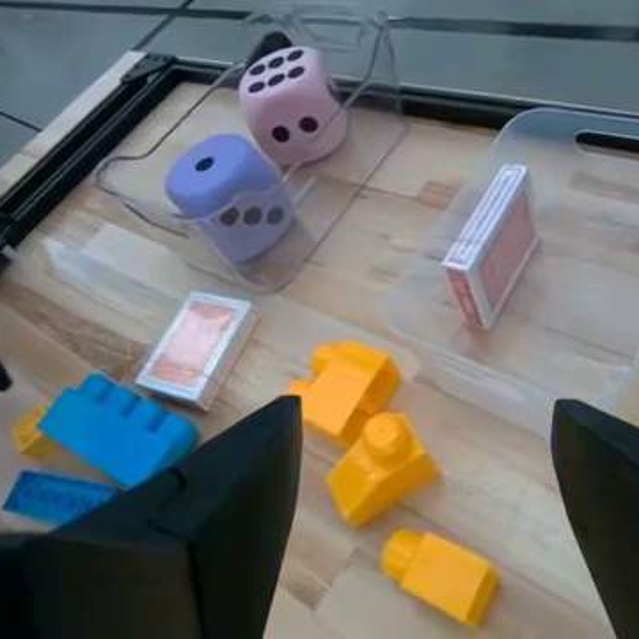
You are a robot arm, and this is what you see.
Is it wrong to say the pink die near 288,96 isn't to the right of the card deck?
Options: yes | no
no
Relative to the card deck, is the camera's pointing error a leftward one?
Options: yes | no
yes
